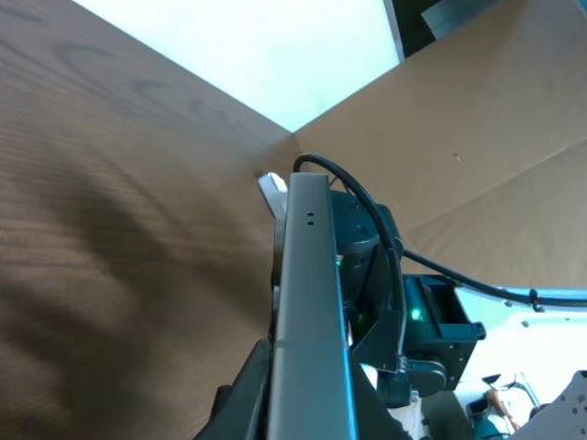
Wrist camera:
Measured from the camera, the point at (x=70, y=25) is 454 millimeters away.
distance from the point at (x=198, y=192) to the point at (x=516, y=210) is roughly 718 millimeters
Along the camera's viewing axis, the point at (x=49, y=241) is 296 millimeters out.
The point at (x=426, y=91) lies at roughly 978 millimeters from the camera.
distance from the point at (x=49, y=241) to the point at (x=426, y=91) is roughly 916 millimeters
